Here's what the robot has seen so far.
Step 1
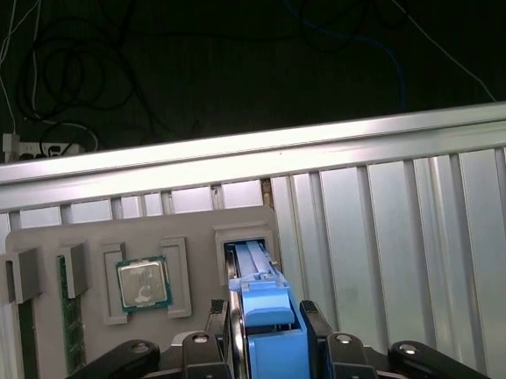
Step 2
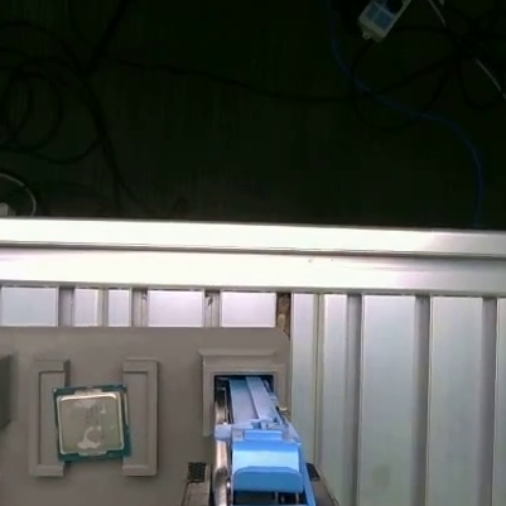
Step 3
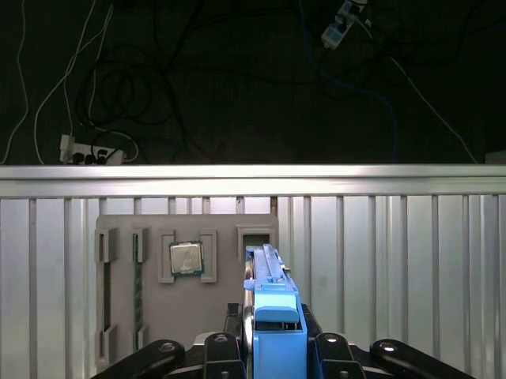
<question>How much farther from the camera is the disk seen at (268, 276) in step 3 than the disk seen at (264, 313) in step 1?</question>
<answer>40 millimeters</answer>
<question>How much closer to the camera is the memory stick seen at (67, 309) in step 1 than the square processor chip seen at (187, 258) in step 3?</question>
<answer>103 millimeters</answer>
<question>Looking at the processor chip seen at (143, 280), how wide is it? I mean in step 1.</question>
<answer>about 37 millimeters</answer>
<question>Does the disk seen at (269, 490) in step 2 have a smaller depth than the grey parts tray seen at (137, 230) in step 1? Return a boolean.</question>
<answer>true</answer>
